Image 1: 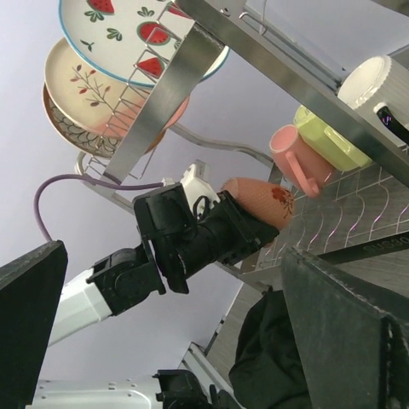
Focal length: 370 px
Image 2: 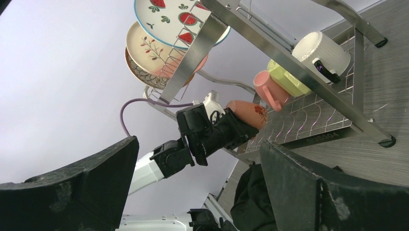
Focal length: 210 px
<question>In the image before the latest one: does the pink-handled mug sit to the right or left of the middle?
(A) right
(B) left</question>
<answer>(A) right</answer>
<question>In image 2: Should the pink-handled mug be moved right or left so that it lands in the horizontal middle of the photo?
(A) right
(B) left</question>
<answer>(B) left</answer>
